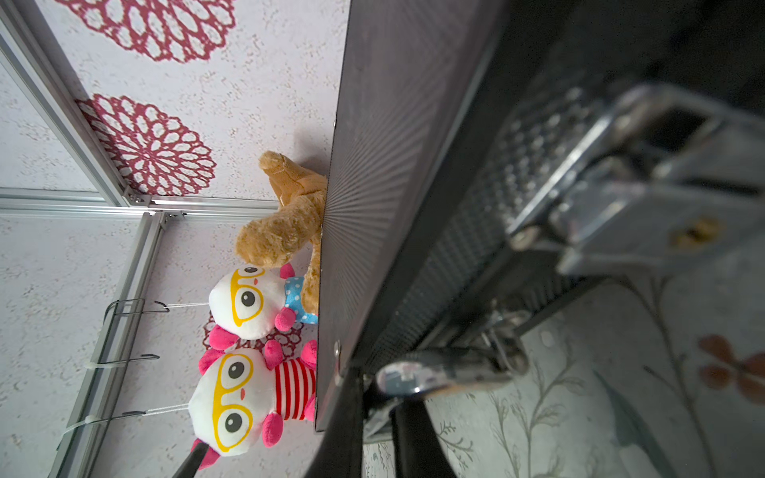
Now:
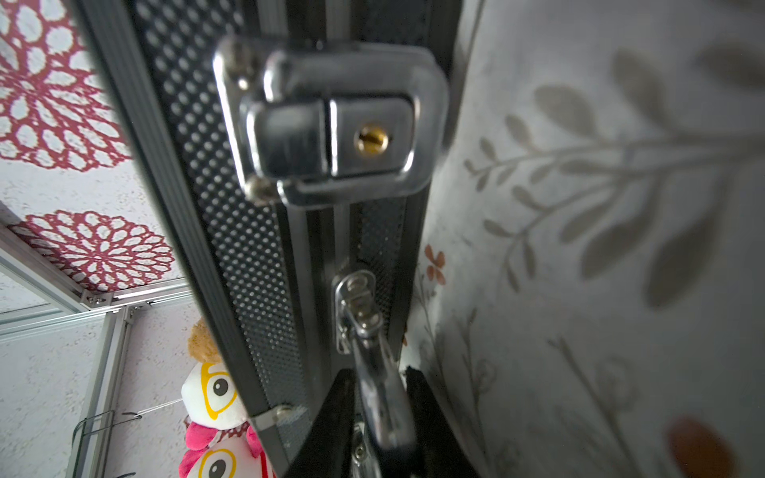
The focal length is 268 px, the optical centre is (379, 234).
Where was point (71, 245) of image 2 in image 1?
[126, 136]
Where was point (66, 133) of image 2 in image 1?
[150, 15]
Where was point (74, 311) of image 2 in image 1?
[115, 203]
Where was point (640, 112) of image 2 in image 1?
out of view
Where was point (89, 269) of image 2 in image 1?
[136, 166]
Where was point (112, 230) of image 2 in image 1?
[167, 130]
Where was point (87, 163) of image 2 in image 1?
[162, 52]
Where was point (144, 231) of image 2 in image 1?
[194, 139]
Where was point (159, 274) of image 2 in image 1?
[197, 188]
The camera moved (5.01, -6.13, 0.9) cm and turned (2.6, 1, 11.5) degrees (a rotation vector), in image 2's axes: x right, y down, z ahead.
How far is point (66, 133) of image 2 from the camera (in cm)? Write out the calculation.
Match in image 1: (150, 15)
Lens distortion: small, but non-square pixels can throw off triangulation
Estimated depth ≈ 32.7 cm
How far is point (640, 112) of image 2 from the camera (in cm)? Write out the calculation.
Match in image 1: out of view, so can't triangulate
Estimated depth ≈ 3.3 cm
